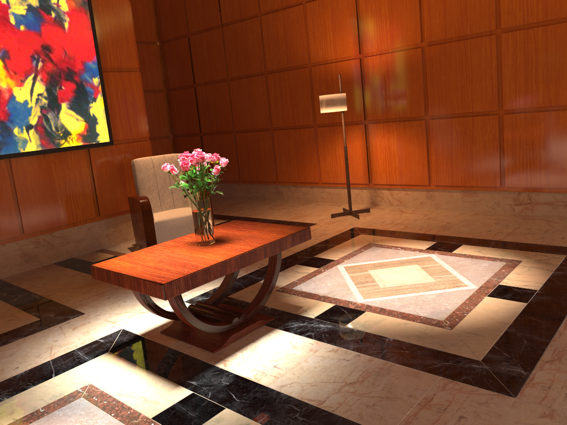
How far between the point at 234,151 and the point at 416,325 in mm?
5329

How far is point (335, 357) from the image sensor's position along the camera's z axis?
2585 millimetres

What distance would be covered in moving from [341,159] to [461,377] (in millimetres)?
4348

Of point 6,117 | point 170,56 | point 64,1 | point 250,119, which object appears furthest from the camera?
point 170,56

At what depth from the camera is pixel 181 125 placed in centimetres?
850

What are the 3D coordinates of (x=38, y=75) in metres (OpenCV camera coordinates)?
(-2.40, -1.15, 4.80)

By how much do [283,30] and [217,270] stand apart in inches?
190

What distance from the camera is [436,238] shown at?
14.9 feet

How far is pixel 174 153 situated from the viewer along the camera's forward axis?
8772 mm

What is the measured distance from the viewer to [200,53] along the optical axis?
7833mm

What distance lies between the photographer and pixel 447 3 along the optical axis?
5173 millimetres

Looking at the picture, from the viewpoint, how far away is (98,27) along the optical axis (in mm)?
5316

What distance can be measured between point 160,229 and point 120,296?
1171mm

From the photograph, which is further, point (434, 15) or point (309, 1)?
point (309, 1)

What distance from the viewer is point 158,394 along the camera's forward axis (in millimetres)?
2405

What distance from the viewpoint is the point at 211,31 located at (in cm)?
757

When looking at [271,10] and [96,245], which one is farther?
[271,10]

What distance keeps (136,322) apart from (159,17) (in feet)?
21.1

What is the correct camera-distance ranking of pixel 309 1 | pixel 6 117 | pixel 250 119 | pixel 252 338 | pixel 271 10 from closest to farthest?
pixel 252 338 < pixel 6 117 < pixel 309 1 < pixel 271 10 < pixel 250 119

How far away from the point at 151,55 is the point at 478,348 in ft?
24.1

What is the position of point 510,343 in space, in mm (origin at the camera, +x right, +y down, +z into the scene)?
(1176, 781, 2545)

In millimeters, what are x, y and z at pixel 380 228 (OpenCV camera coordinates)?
(1012, 375, 5110)

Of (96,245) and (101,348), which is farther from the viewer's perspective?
(96,245)
